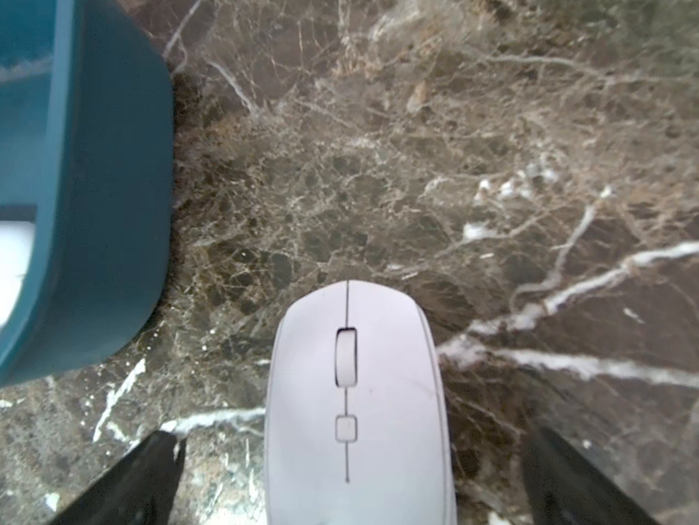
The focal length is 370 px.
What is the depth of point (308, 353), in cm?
12.0
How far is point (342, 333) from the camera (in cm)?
12.1
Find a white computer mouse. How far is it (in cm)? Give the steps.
Position in the image: (358, 452)
Opposite edges: (265, 424), (446, 424)
Apparent size = 446 - 265 = 181 px
True size ~ 5.5 cm
Distance from the camera = focal length * true size / apparent size = 370 * 5.5 / 181 = 11.2 cm
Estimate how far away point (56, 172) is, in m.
0.096
